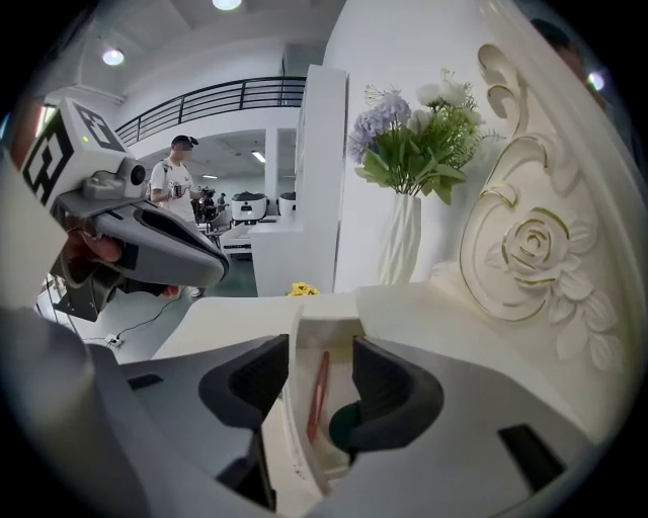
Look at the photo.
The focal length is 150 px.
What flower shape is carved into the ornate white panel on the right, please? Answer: A rose
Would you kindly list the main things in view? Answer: In view are a gripper's jaws, an open drawer with a few items inside, a vase of flowers, an ornate white frame, a second hand-held device with a marker cube, and a person in a cap in the background.
Is the spot at <237, 142> further back in the scene than the spot at <400, 287>? (Y/N) Answer: Y
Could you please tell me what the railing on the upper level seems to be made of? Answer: Dark metal
Give me the depth of the spot at <392, 216>. I need it in centimeters. Answer: 20.0 cm
does the spot at <409, 196> exceed 40 cm in distance from the camera
(Y/N) Answer: N
Is the open vanity drawer at <340, 374> located more distant from the camera compared to the spot at <264, 198>? (Y/N) Answer: N
